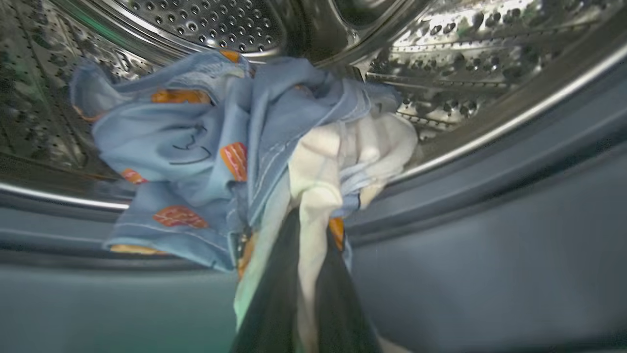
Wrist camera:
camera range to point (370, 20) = 31.2 cm
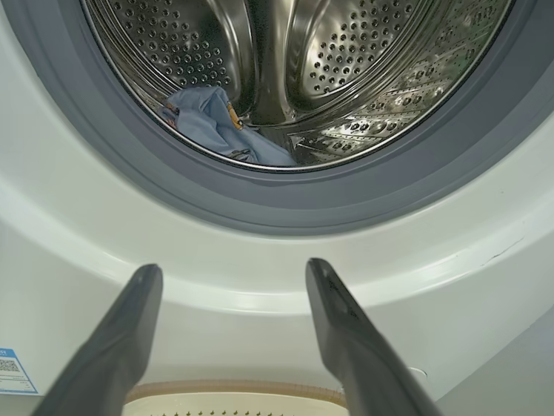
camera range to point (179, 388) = 32.8 cm
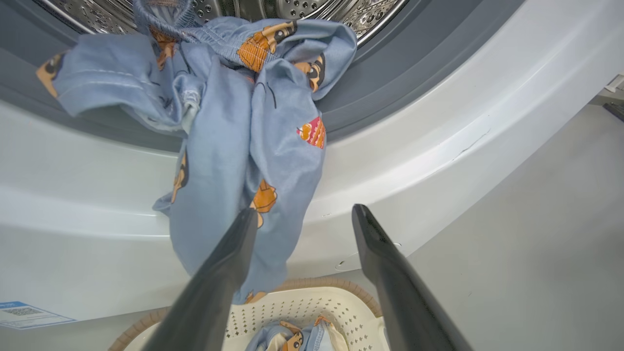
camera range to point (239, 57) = 15.8 cm
